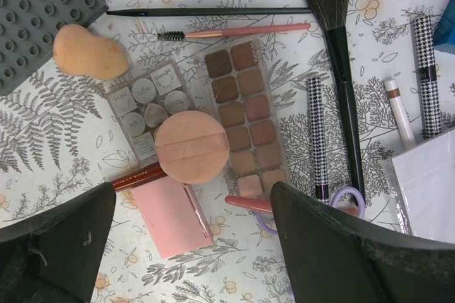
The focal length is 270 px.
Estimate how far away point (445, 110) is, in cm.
20.7
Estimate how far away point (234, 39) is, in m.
0.216
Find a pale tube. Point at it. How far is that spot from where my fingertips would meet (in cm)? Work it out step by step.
Where the fingertips would meet: pixel (192, 188), depth ≈ 14.9 cm
Pale tube: pixel (391, 86), depth ≈ 20.3 cm
Forward = object depth − fingertip depth = 20.3 − 14.9 = 5.4 cm
Right of the fingertips ≈ 14.9 cm
Down from the fingertips ≈ -6.9 cm
Total distance = √(forward² + right² + down²) = √(5.4² + 14.9² + (-6.9)²) = 17.3 cm
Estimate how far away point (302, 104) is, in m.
0.221
